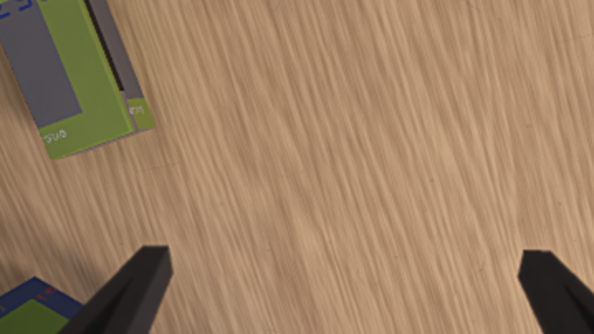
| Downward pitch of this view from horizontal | 79° |
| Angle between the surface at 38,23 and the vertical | 90° |
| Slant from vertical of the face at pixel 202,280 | 90° |
